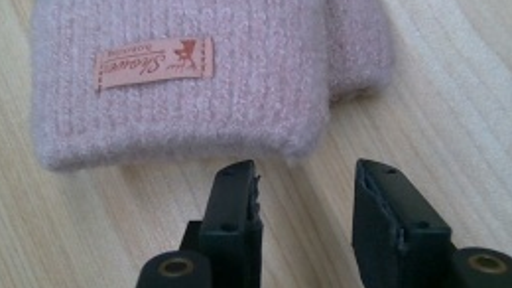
Prompt: Say the depth of the small pink label.
Response: about 10.9 cm

Prompt: Estimate depth: the cuff hem at (x=178, y=139).
Response: about 10.8 cm

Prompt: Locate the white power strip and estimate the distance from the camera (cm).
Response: I don't see a white power strip.

